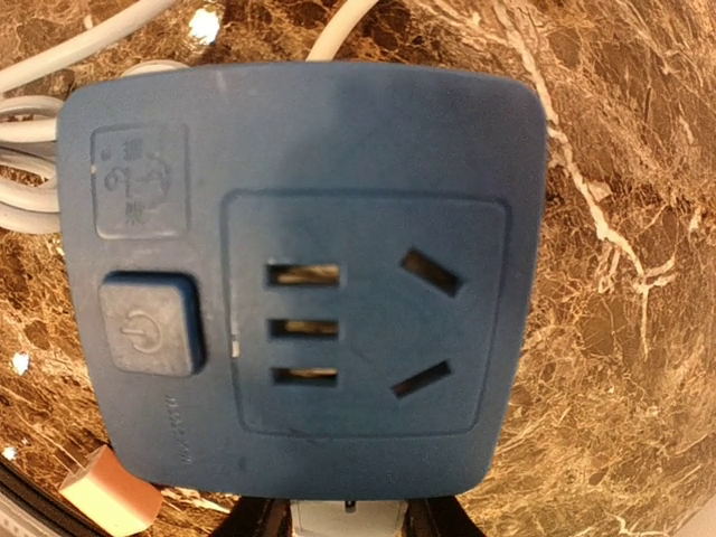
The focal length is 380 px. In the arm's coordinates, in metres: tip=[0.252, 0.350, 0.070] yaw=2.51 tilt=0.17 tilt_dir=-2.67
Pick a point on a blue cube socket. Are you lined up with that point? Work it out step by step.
Blue cube socket: pixel (302, 241)
Going straight down, the gripper lands at: (348, 464)
Gap right in the picture ~ -0.007 m
Gap up in the picture ~ 0.068 m
Picture right, in the arm's axes = (cos(yaw), sin(yaw)) = (cos(2.51), sin(2.51)) = (-0.807, 0.590)
Picture up, in the arm's axes = (-sin(yaw), cos(yaw)) = (-0.590, -0.807)
Move = gap right * picture right + gap up * picture up = -0.007 * (-0.807, 0.590) + 0.068 * (-0.590, -0.807) = (-0.034, -0.059) m
Target = tip + move = (0.252, 0.350) + (-0.034, -0.059) = (0.218, 0.291) m
Distance to move = sqrt((-0.034)**2 + (-0.059)**2) = 0.068 m
Lined up (within 0.02 m)? 0.068 >= 0.02, so no
